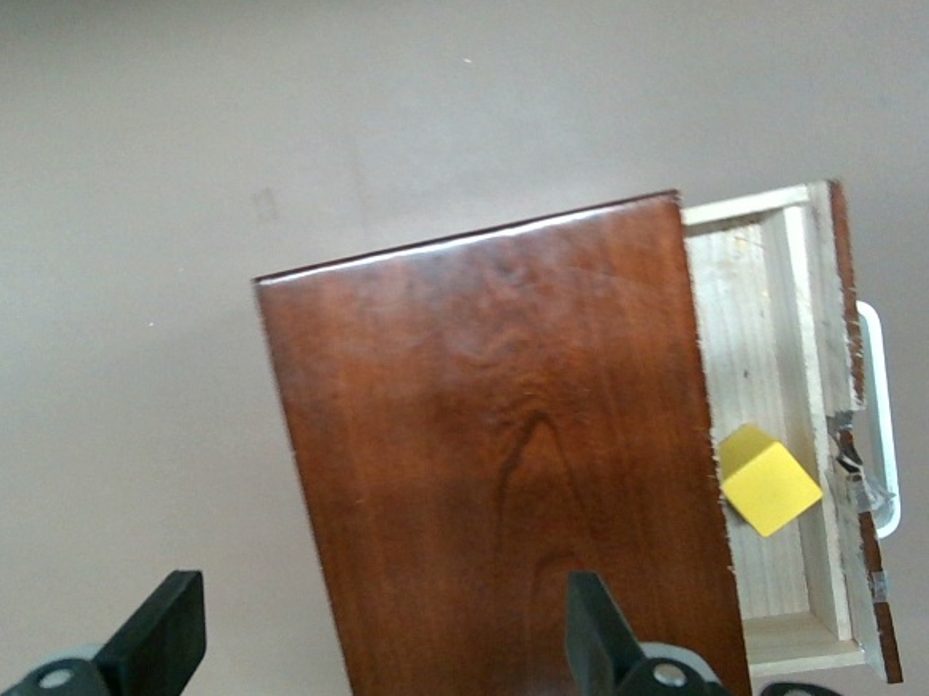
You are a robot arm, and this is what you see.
Operator: How far are the fingers' ends from the white handle at [885, 514]? No need to be exact.
Robot: About 42 centimeters.
Operator: In the approach direction, what's the distance between the fingertips and the small bright yellow cube at [767, 485]? No need to be exact.
Robot: About 23 centimeters.
Operator: Should the jaws be shifted right to match up with the small bright yellow cube at [767, 485]? Return a boolean.
Robot: True
